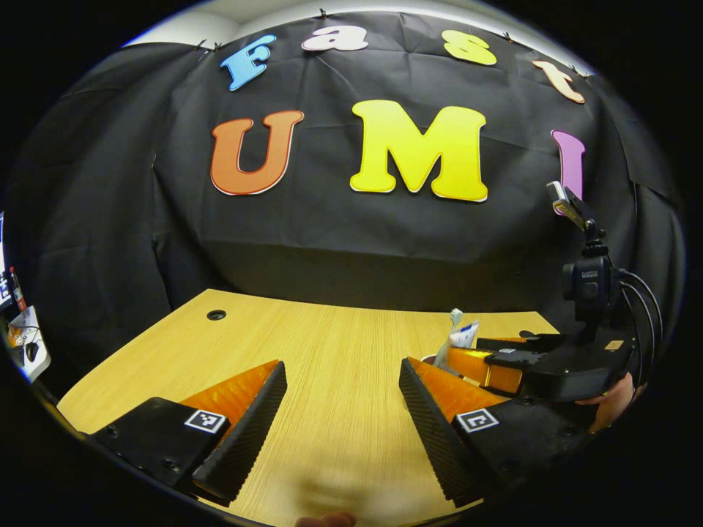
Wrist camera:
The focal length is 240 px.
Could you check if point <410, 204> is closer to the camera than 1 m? yep
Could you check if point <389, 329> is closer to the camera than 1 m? yep
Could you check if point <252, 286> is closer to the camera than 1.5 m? yep
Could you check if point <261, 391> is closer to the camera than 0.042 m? nope
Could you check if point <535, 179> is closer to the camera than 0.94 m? yep
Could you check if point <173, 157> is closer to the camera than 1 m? yep
